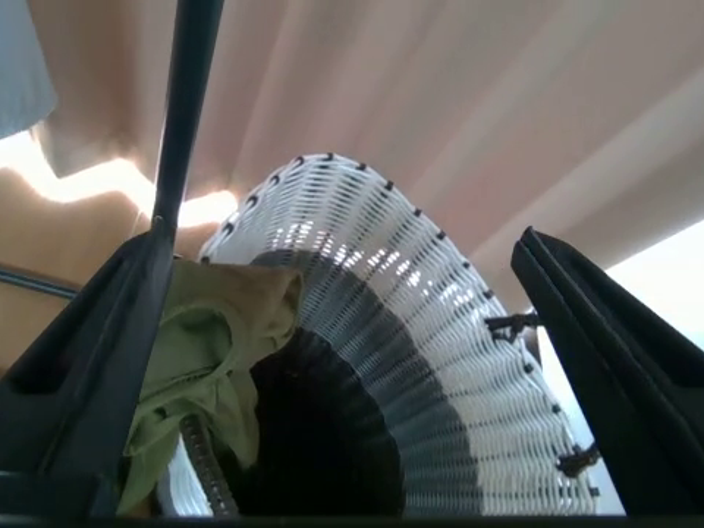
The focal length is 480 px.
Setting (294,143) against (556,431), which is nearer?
(556,431)

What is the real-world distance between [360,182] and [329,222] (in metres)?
0.057

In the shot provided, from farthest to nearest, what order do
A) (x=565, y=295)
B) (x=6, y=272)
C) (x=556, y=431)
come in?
(x=6, y=272)
(x=556, y=431)
(x=565, y=295)

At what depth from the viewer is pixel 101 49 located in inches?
23.51

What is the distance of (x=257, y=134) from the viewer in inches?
29.24

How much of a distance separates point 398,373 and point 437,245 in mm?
186

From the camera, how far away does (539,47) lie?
608 millimetres

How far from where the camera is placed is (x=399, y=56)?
62.1 centimetres

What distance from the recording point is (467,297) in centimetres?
49.8

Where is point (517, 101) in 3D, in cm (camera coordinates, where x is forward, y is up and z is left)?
(67.6, 22.5, -22.8)

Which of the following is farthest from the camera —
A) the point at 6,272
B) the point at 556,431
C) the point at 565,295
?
the point at 6,272

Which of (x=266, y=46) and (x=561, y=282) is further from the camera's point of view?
(x=266, y=46)

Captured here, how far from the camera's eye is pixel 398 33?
1.939ft

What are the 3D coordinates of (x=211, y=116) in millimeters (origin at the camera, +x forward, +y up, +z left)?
(709, 226, 214)

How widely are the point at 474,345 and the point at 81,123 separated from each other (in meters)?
0.669

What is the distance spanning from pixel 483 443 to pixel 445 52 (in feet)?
1.560

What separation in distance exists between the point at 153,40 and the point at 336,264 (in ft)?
1.249

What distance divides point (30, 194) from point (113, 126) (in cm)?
17.4

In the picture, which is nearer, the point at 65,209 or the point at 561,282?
the point at 561,282

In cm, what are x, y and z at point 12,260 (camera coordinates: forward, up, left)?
(66.8, 0.5, 51.2)

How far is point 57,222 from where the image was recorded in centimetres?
71.8

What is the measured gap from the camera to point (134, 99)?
0.674m

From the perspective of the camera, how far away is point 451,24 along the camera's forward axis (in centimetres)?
58.1
